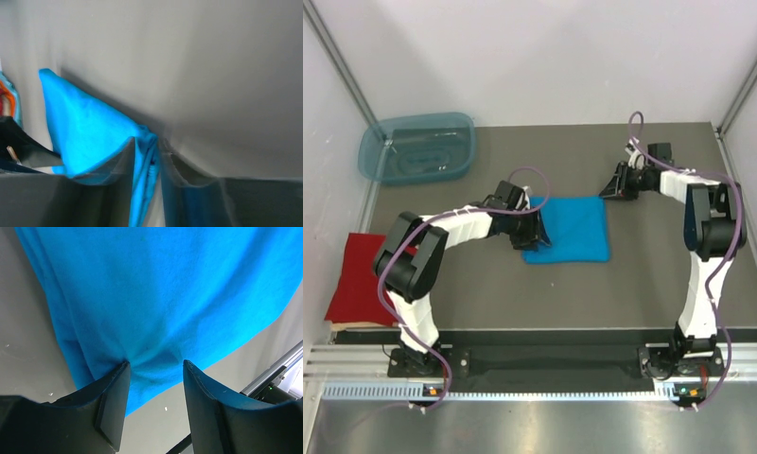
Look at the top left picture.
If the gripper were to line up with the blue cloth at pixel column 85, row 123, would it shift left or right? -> left
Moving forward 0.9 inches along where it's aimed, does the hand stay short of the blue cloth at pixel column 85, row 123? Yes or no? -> Yes
